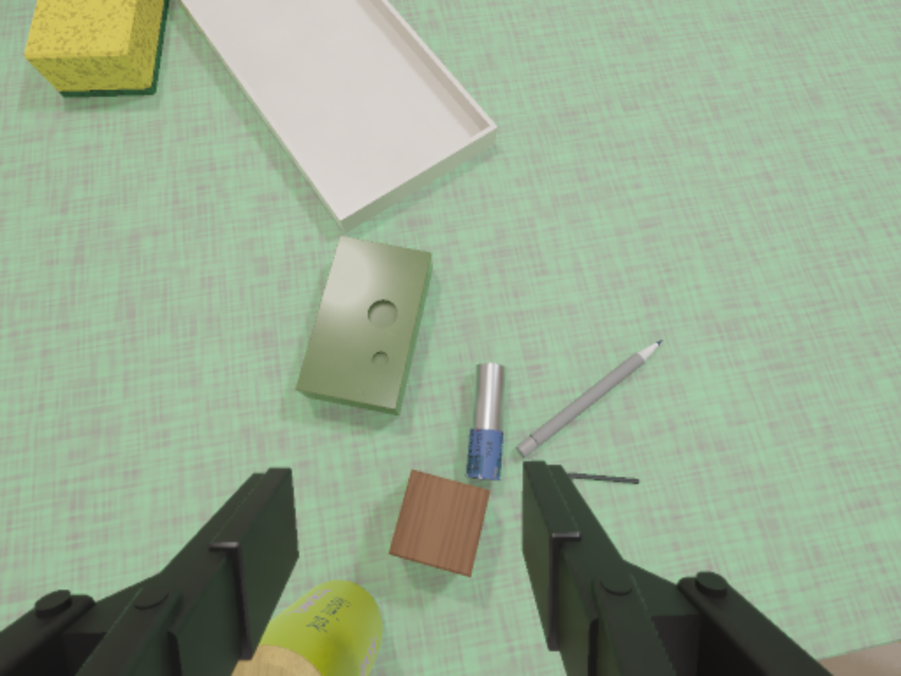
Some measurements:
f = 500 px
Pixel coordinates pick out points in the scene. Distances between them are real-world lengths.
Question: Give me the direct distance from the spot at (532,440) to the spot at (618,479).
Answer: 5.9 cm

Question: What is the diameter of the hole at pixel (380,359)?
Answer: 1.0 cm

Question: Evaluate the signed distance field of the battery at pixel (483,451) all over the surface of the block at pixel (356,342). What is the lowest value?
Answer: 4.2 cm

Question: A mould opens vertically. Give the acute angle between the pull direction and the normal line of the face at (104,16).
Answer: 0 degrees

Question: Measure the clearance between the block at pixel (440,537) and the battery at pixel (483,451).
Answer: 0.4 cm

